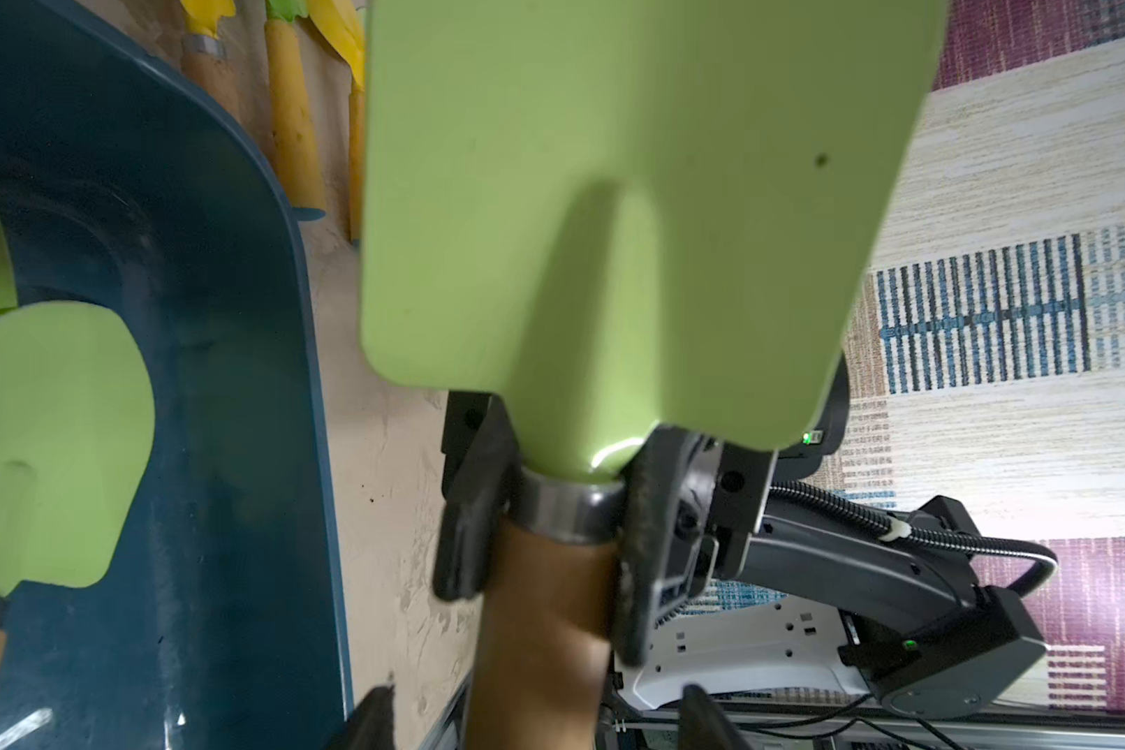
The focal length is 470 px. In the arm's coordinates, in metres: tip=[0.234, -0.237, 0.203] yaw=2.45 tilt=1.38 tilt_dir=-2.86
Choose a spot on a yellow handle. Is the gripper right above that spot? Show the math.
Yellow handle: pixel (293, 125)
Going straight down, the gripper lands at: (1, 666)
Offset right in the picture ~ 0.014 m
Offset up in the picture ~ 0.264 m
Picture right, in the arm's axes = (cos(yaw), sin(yaw)) = (cos(2.45), sin(2.45)) = (-0.770, 0.638)
Picture up, in the arm's axes = (-sin(yaw), cos(yaw)) = (-0.638, -0.770)
Move = offset right * picture right + offset up * picture up = 0.014 * (-0.770, 0.638) + 0.264 * (-0.638, -0.770) = (-0.179, -0.194) m
Target = tip + move = (0.234, -0.237) + (-0.179, -0.194) = (0.055, -0.431) m
Distance to move = sqrt((-0.179)**2 + (-0.194)**2) = 0.264 m
Lined up (within 0.02 m)? 0.264 >= 0.02, so no
